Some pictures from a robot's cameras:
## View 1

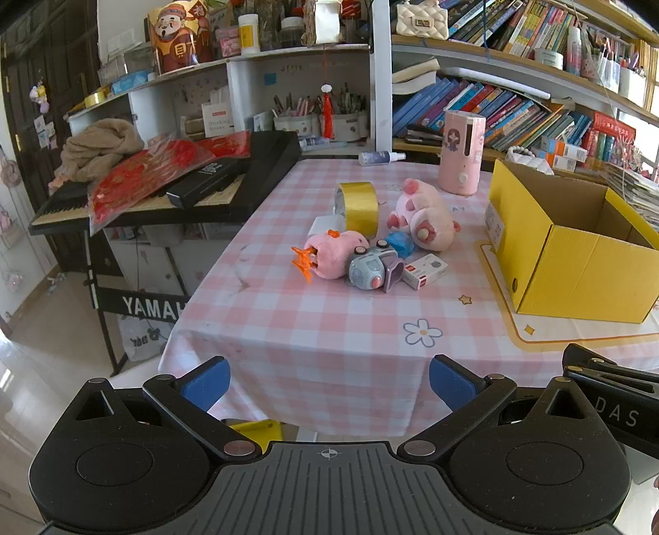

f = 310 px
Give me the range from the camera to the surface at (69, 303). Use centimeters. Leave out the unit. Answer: 138.5
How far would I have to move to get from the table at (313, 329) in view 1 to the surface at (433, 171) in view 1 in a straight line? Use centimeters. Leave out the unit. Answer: 43.1
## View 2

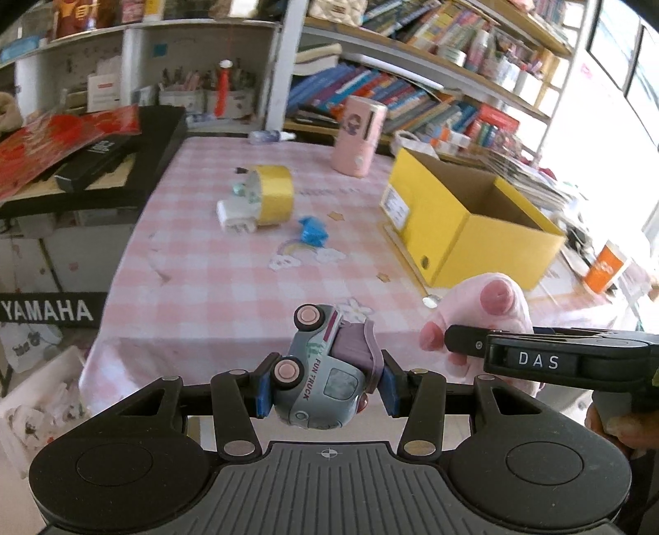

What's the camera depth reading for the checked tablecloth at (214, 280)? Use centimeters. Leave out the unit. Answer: 31.9
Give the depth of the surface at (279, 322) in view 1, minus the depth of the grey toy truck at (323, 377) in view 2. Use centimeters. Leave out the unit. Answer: 17.2
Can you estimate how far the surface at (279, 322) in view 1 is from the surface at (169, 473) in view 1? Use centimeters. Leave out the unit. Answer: 24.1
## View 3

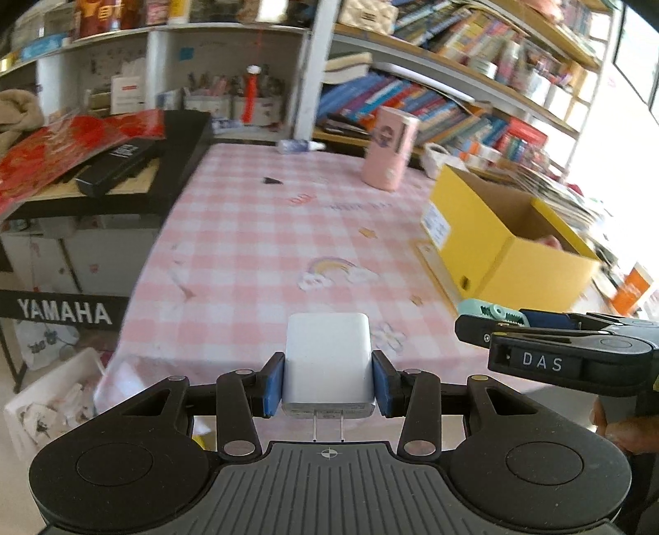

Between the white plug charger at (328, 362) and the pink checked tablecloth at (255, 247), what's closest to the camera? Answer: white plug charger
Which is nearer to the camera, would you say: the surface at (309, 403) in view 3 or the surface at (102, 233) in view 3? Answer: surface at (309, 403) in view 3
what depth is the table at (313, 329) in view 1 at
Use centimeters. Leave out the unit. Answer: 28.3
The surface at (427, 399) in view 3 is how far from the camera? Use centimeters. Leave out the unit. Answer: 8.1
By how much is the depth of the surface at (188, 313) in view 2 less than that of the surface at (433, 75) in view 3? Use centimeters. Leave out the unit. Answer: 45.8
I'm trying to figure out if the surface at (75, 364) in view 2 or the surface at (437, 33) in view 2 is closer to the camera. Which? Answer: surface at (437, 33) in view 2
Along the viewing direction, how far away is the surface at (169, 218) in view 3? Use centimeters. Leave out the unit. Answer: 39.0
